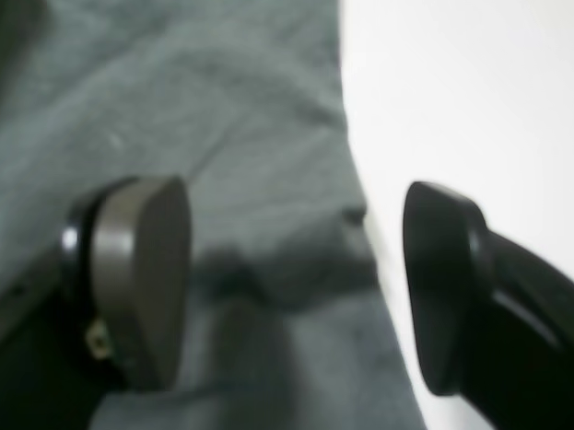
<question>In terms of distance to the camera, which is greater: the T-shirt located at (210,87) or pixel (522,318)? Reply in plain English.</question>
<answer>Between the T-shirt located at (210,87) and pixel (522,318), the one lying at greater depth is the T-shirt located at (210,87).</answer>
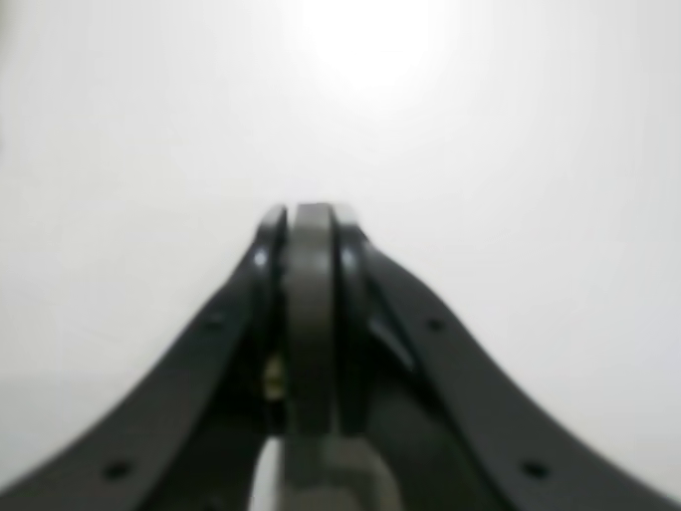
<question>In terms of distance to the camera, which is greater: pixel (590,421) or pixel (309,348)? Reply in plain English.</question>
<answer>Between pixel (590,421) and pixel (309,348), the one lying at greater depth is pixel (590,421).</answer>
